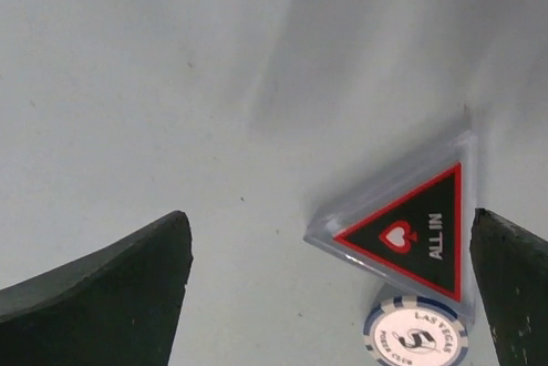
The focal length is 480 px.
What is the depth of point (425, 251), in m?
0.175
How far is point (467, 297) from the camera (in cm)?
17.9
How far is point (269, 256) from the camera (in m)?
0.188
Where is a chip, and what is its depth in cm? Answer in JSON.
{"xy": [414, 329], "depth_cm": 18.3}
